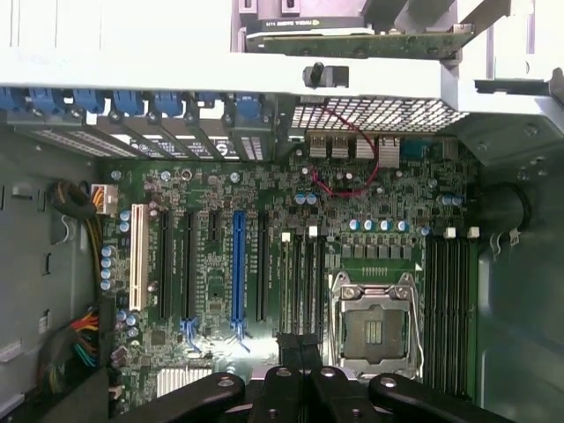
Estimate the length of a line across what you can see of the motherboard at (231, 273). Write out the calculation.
Physical size ≈ 27.4 cm
Endpoints: (102, 288), (425, 253)
Apparent size = √((425 − 102)² + (288 − 253)²) = 325 px
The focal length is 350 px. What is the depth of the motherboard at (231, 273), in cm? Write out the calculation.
Distance = focal length × physical size ÷ apparent size = 350 × 27.4 ÷ 325 = 29.5 cm
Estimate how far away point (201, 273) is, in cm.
29.5
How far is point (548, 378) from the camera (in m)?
0.226
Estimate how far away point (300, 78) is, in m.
0.148
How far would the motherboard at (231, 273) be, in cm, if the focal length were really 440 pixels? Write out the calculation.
Distance = focal length × physical size ÷ apparent size = 440 × 27.4 ÷ 325 = 37.1 cm
